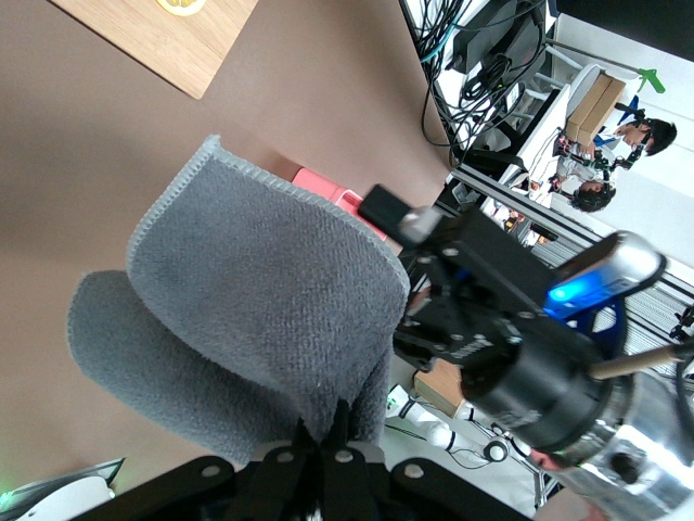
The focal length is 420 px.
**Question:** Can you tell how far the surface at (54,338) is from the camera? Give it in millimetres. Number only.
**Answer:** 515

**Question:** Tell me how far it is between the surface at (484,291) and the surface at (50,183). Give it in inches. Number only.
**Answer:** 16.6

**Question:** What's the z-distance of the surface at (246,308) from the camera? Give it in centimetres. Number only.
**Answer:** 15.8

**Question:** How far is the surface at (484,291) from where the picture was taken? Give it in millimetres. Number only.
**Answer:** 243

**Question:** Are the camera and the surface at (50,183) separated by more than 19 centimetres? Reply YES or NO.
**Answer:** YES

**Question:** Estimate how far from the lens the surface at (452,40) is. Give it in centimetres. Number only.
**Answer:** 83.0

